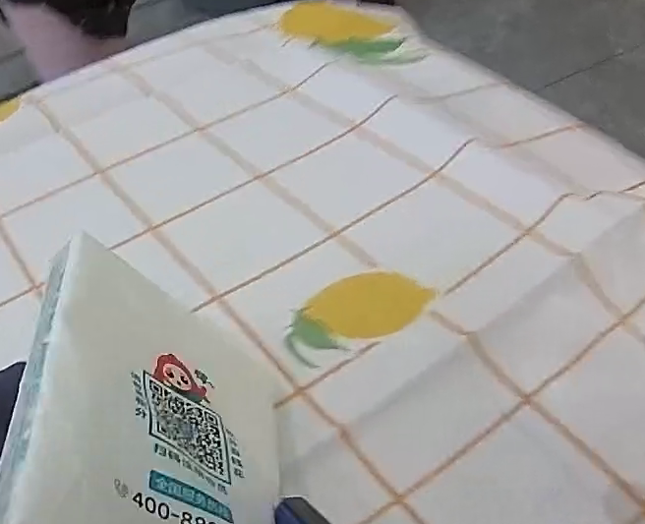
distance camera the surface at x=36, y=157
Report lengths in inches. No need to be exact. Don't use digits. Answer: Twelve inches.
distance camera the surface at x=250, y=181
Report lengths in inches. No need to be exact. Don't use digits. Answer: Eleven inches.
distance camera the surface at x=421, y=405
Report lengths in inches. No need to be exact. Don't use digits. Answer: Eight inches.
distance camera the surface at x=449, y=27
Report lengths in inches. No need to be exact. Don't use digits. Answer: Fifty-three inches.
distance camera the surface at x=281, y=99
Report lengths in inches. No need to be exact. Don't use digits. Answer: Thirteen inches.
distance camera the surface at x=15, y=379
Report lengths in inches. No need to be exact. Don't use digits. Answer: Seven inches.
Depth to the surface at x=611, y=358, please. Report lengths in inches. No need to be exact. Don't use digits. Answer: Eight inches.
